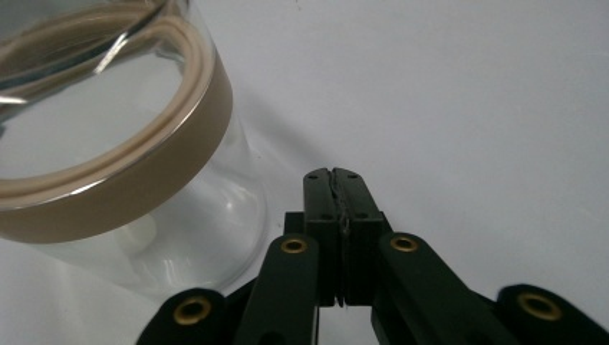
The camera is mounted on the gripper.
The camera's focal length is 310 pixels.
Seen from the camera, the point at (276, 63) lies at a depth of 22.4 cm.
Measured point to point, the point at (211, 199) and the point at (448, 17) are 22.2 cm apart.
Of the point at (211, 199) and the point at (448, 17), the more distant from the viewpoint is the point at (448, 17).
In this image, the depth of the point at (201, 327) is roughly 5.3 cm.
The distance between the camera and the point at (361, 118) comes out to 18.9 cm.
